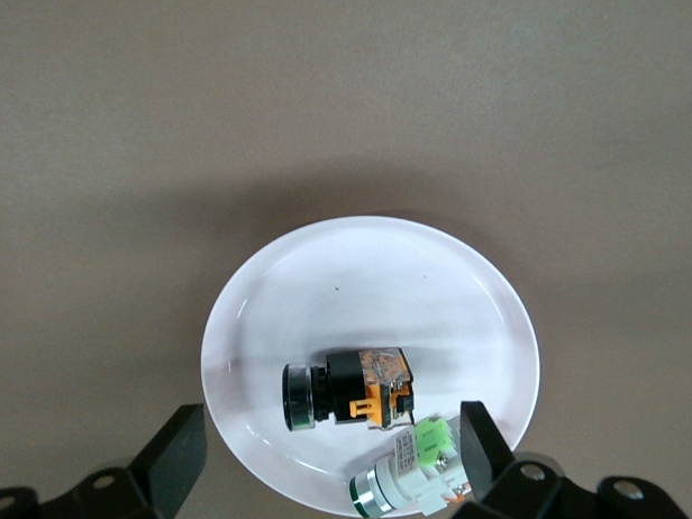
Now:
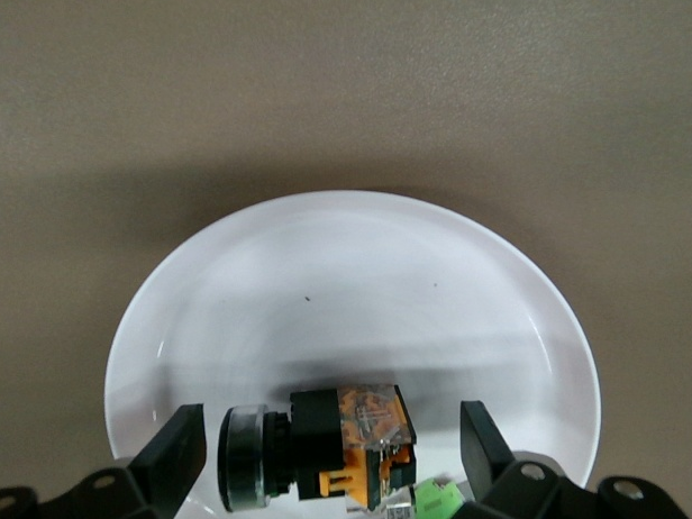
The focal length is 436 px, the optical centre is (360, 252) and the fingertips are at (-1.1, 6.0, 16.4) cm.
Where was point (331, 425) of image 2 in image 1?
[356, 371]
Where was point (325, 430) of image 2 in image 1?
[352, 375]
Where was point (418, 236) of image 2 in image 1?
[412, 244]
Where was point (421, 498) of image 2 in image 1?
[420, 429]
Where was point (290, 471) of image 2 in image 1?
[330, 402]
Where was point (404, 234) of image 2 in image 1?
[403, 243]
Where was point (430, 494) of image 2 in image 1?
[426, 427]
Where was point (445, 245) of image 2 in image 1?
[431, 249]
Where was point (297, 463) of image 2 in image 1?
[335, 394]
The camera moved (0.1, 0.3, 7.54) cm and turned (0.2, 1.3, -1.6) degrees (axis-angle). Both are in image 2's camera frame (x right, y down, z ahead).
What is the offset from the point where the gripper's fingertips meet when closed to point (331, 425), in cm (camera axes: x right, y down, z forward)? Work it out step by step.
Same point in image 1: (356, 371)
Lens distortion: small
With the camera's turn undone = (356, 371) rotated by (-0.2, -1.3, 1.6) degrees = (343, 372)
Shift in y = 372 − 425 = -53 px
Pixels from centre = 372 − 252 = 120 px
Depth = (focal length × move down − pixels from centre × move ahead) ÷ shift = (436 × 0.3 − 120 × 7.54) ÷ (-53) = (130.8 − 904.8) ÷ (-53) = -774 ÷ (-53) = 14.6 cm
Right of the camera = (x − centre x) × depth ÷ focal length = (331 − 360) × 14.6 ÷ 436 = -1.0 cm
Down from the camera = (y − centre y) × depth ÷ focal length = (425 − 252) × 14.6 ÷ 436 = 5.8 cm
From the fingertips = (right, down, depth) − fingertips = (-1.0, 5.8, 14.6) − (-1.1, 6.0, 16.4) = (0.1, -0.2, -1.8) cm
Between the fingers? yes
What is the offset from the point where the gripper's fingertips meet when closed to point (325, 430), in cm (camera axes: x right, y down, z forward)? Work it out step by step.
Same point in image 1: (352, 375)
Lens distortion: small
With the camera's turn undone = (352, 375) rotated by (-0.2, -1.3, 1.6) degrees = (339, 376)
Shift in y = 376 − 430 = -54 px
Pixels from centre = 376 − 252 = 124 px
Depth = (focal length × move down − pixels from centre × move ahead) ÷ shift = (436 × 0.3 − 124 × 7.54) ÷ (-54) = (130.8 − 934.96) ÷ (-54) = -804.16 ÷ (-54) = 14.9 cm
Right of the camera = (x − centre x) × depth ÷ focal length = (325 − 360) × 14.9 ÷ 436 = -1.2 cm
Down from the camera = (y − centre y) × depth ÷ focal length = (430 − 252) × 14.9 ÷ 436 = 6.1 cm
From the fingertips = (right, down, depth) − fingertips = (-1.2, 6.1, 14.9) − (-1.1, 6.0, 16.4) = (-0.1, 0.1, -1.5) cm
Between the fingers? yes
